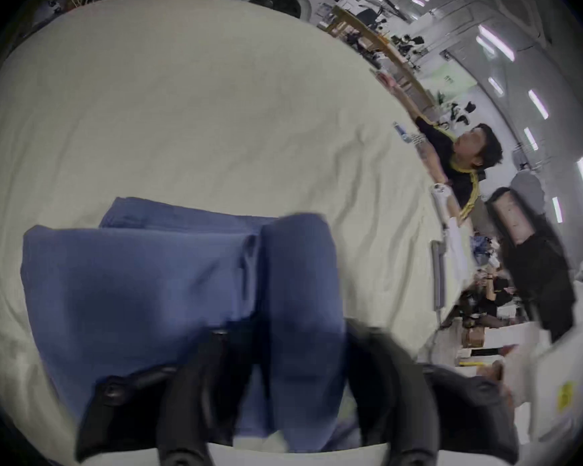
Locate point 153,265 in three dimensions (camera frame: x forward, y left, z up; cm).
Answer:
(8.5, 7.5, -1.7)

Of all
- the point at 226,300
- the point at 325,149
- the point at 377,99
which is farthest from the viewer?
the point at 377,99

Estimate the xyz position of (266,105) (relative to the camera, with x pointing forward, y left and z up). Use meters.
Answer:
(0.195, 0.030, 0.153)

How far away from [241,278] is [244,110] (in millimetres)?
176

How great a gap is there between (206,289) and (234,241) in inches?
1.36

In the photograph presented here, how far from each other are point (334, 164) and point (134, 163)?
0.22 metres

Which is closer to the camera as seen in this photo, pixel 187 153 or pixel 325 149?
pixel 187 153

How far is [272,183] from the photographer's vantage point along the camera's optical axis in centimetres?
17.6

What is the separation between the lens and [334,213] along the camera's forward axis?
211 millimetres

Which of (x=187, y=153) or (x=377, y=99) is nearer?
(x=187, y=153)

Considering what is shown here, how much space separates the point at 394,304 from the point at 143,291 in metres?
0.29

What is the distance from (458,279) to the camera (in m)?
0.45

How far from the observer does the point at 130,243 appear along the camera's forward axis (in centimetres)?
8.0

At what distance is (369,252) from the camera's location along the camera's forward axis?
231 mm

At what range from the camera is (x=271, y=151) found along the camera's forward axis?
183 mm

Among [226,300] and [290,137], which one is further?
[290,137]

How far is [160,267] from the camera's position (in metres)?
0.09

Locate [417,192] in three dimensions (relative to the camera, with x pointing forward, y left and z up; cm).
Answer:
(38.0, -29.7, 9.6)

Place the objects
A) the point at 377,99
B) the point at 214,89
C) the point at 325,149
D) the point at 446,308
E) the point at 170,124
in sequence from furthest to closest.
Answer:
1. the point at 377,99
2. the point at 446,308
3. the point at 325,149
4. the point at 214,89
5. the point at 170,124

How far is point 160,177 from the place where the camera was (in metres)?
0.12

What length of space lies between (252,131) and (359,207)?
0.16 meters

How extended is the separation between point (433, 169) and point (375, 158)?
1.393 feet

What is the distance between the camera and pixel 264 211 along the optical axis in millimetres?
164
